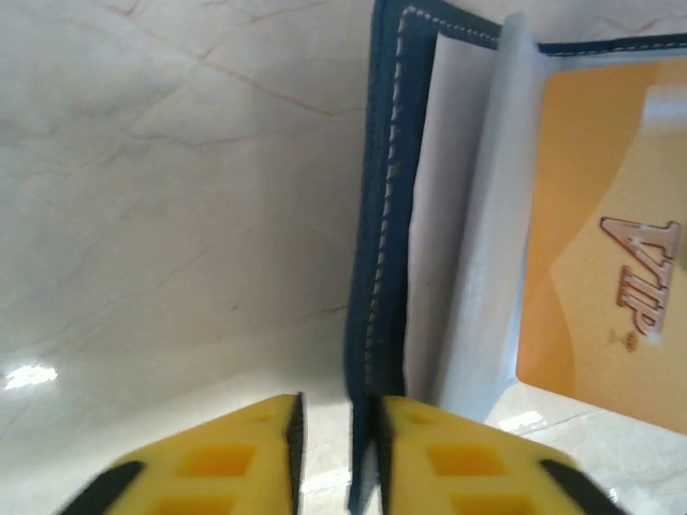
Q: Camera-to-pixel (16, 78) range?
A: Along the camera's viewing axis, pixel (16, 78) is 7.5 centimetres out.
Q: Tell me how far into the scene the orange credit card at pixel (598, 204) sits, measured from the camera.
A: Along the camera's viewing axis, the orange credit card at pixel (598, 204) is 9.8 centimetres out.
Q: how far apart the orange credit card at pixel (598, 204) and pixel (351, 82)
A: The Euclidean distance from the orange credit card at pixel (598, 204) to pixel (351, 82) measures 6.5 centimetres.
Q: I'd like the distance from the camera to pixel (272, 75).
A: From the viewpoint of this photo, pixel (272, 75) is 9.2 centimetres away.
Q: Let me know the depth of pixel (66, 429).
A: Pixel (66, 429) sits 9.3 centimetres from the camera.
Q: In this picture, how far from the camera is pixel (20, 197)?
A: The depth of pixel (20, 197) is 8.0 centimetres.
